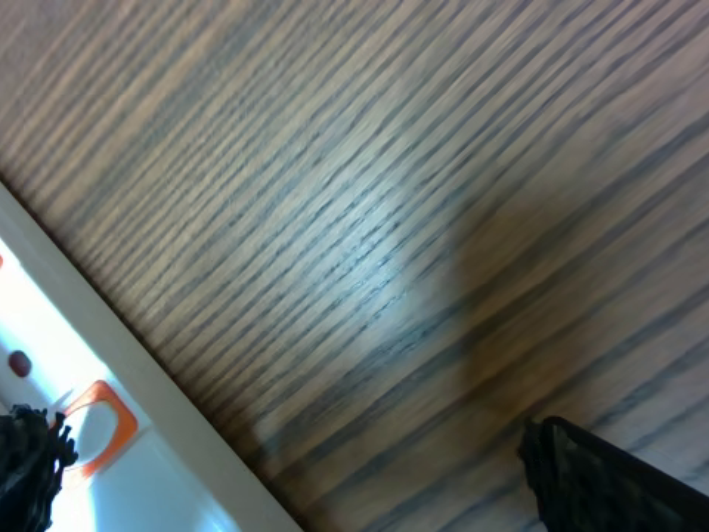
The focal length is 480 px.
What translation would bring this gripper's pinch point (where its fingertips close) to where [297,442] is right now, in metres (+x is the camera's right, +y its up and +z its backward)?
(-0.004, -0.011, -0.027)

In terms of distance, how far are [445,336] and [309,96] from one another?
67 millimetres

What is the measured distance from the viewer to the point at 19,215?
5.10 inches

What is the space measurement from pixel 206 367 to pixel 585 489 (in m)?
0.089

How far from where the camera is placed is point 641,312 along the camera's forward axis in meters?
0.107

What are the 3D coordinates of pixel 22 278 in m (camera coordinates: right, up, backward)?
(-0.084, -0.003, -0.113)

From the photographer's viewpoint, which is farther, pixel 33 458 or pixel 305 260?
pixel 305 260

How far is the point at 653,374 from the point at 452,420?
1.68 inches

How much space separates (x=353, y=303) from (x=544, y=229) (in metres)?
0.046

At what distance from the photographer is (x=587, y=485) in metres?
0.084

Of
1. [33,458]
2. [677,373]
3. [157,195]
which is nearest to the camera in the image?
[33,458]

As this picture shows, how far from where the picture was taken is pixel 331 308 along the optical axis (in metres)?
0.119

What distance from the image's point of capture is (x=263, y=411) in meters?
0.123

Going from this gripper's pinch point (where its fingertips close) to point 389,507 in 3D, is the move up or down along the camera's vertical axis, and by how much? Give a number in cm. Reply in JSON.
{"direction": "down", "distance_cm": 2.4}

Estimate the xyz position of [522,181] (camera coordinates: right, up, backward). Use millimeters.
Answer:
(37, 19, -111)

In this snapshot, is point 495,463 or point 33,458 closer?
point 33,458

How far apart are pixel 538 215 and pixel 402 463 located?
66mm

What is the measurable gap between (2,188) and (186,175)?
6.1 centimetres

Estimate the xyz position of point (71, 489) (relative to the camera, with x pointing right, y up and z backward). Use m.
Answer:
(-0.066, -0.052, -0.105)

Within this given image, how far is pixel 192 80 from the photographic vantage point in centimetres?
12.5

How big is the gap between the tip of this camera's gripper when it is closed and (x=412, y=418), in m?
0.033

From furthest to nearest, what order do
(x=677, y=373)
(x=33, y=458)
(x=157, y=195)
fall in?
(x=157, y=195), (x=677, y=373), (x=33, y=458)

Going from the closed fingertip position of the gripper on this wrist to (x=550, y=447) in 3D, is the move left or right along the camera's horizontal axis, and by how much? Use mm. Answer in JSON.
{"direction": "right", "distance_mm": 47}

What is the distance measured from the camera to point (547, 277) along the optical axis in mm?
110

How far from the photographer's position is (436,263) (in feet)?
0.376

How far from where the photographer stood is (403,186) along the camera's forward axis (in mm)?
115
